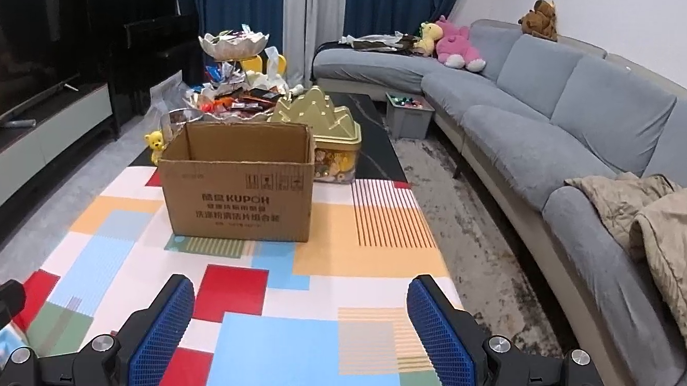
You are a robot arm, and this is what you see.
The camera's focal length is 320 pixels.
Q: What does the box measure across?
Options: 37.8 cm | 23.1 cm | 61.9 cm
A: 23.1 cm
